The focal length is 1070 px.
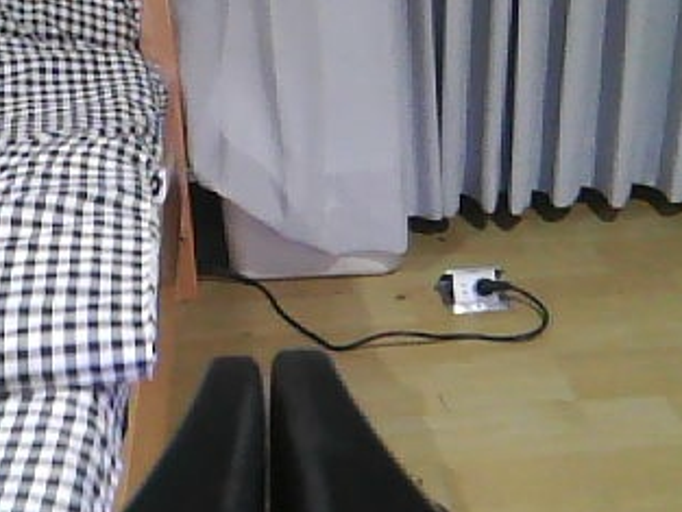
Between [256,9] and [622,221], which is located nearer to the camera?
[256,9]

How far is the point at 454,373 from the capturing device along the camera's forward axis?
1.792m

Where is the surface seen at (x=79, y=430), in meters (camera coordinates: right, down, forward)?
(-0.212, 0.142, 0.884)

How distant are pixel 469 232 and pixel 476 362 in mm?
469

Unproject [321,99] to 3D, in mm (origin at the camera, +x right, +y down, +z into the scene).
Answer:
(-34, -281, 1926)

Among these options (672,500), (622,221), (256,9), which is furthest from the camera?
(622,221)

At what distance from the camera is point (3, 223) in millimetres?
1012

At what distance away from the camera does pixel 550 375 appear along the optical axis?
1.789 meters

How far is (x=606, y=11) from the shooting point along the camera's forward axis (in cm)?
211.1

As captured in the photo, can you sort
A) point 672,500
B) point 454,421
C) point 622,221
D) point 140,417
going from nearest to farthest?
point 140,417 < point 672,500 < point 454,421 < point 622,221

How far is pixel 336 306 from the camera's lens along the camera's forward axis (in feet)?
6.503

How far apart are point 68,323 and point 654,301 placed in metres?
1.309

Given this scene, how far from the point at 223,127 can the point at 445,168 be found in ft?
1.615

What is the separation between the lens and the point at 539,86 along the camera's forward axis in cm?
211.5

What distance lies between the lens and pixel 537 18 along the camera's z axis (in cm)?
204.2

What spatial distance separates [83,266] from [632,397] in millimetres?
1030

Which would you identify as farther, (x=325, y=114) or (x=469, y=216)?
(x=469, y=216)

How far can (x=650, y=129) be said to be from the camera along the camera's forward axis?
87.89 inches

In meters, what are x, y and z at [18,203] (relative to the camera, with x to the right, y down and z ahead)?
(-0.315, -0.050, 1.041)

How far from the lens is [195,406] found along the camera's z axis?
104 millimetres

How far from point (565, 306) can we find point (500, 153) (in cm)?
36.0

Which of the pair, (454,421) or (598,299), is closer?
(454,421)

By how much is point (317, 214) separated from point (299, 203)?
0.144 ft
